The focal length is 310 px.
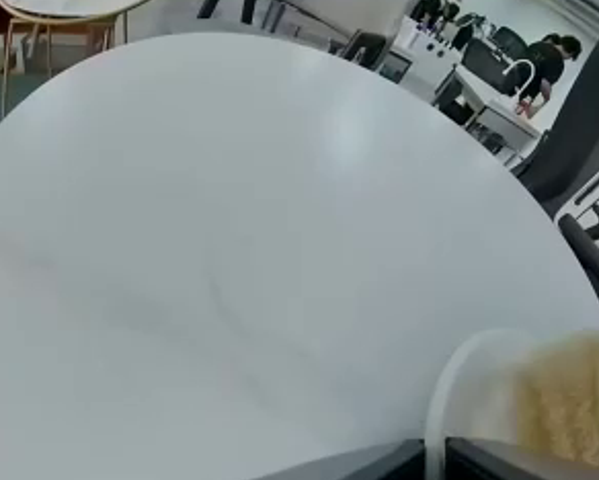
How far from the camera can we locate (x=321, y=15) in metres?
0.898

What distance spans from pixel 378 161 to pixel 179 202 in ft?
0.523

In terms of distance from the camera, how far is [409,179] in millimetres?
257

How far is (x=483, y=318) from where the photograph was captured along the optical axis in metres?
0.182

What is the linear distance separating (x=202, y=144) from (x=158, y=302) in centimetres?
10.5

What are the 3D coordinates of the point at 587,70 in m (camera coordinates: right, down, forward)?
(0.603, -0.439, 0.475)

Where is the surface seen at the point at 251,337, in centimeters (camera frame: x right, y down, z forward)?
(-2.2, 4.1, 13.5)

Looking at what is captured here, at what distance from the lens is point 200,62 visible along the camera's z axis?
255 millimetres

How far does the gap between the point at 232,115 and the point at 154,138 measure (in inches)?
2.34

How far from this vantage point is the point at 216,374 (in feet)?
0.396

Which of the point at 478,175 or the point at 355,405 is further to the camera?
the point at 478,175

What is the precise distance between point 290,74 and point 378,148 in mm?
112

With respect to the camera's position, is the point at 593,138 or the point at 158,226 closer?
the point at 158,226

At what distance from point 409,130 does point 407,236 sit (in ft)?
0.522

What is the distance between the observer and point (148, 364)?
4.57 inches

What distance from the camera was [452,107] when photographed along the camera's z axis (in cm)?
236.7

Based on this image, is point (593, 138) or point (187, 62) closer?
point (187, 62)

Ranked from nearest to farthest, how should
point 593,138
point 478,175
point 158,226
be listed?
point 158,226, point 478,175, point 593,138

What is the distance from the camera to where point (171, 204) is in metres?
0.166

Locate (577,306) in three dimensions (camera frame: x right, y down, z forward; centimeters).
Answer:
(28.0, 6.3, 22.6)

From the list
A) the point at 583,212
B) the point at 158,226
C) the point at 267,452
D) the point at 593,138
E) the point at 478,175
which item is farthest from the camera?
the point at 583,212

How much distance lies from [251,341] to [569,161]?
3.295 feet

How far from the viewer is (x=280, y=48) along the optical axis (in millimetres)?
322
